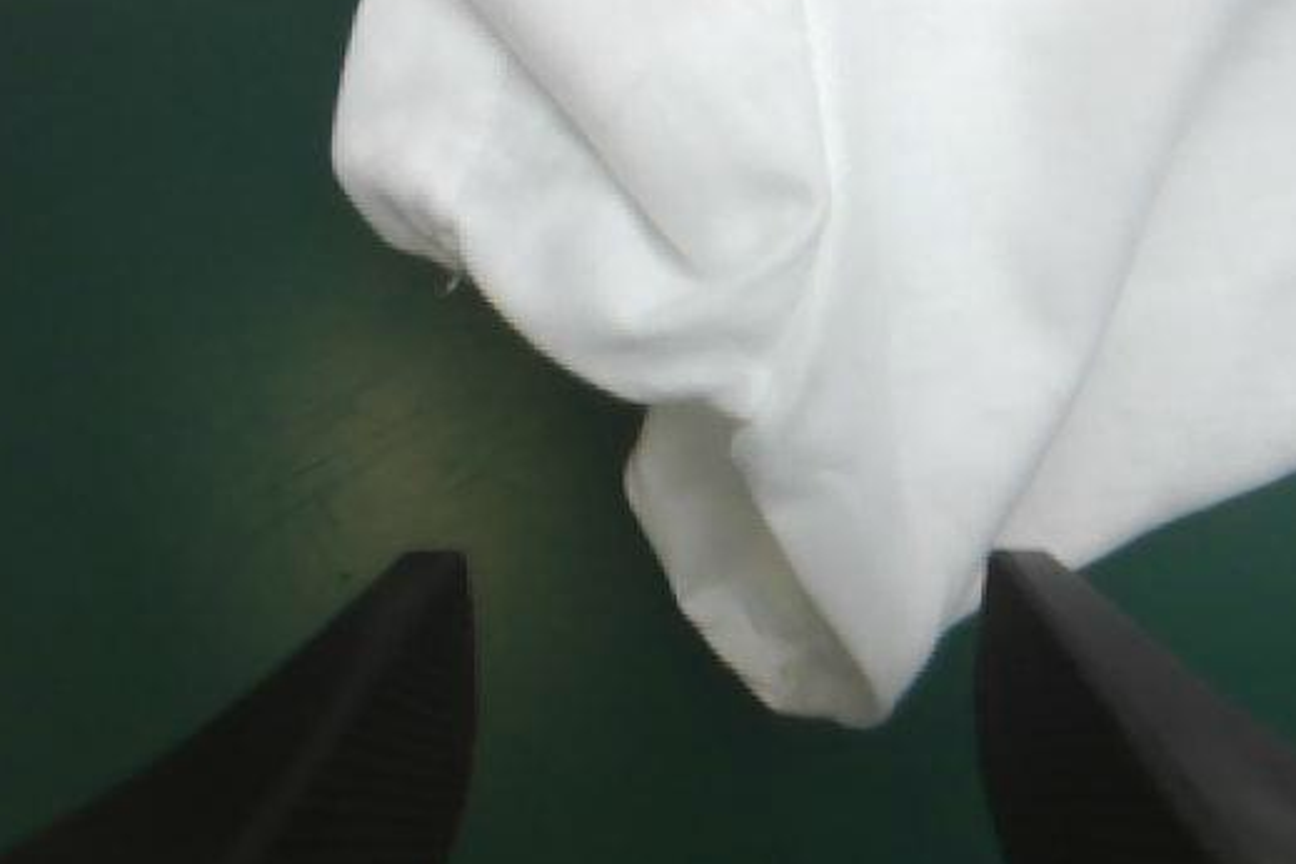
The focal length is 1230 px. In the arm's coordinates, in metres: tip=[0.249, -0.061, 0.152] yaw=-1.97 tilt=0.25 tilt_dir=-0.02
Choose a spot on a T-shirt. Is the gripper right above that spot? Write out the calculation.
T-shirt: pixel (782, 628)
Where the gripper would land: (759, 530)
Gap right in the picture ≈ 0.001 m
Gap up in the picture ≈ -0.021 m
Picture right, in the arm's axes = (cos(yaw), sin(yaw)) = (cos(-1.97), sin(-1.97)) = (-0.389, -0.921)
Picture up, in the arm's axes = (-sin(yaw), cos(yaw)) = (0.921, -0.389)
Move = gap right · picture right + gap up · picture up = 0.001 · (-0.389, -0.921) + (-0.021) · (0.921, -0.389) = (-0.020, 0.007) m
New position = tip + move = (0.249, -0.061) + (-0.020, 0.007) = (0.229, -0.054) m
Length of the move = √((-0.020)² + 0.007²) = 0.021 m
Lined up (within 0.02 m)? 0.021 ≥ 0.02, so no
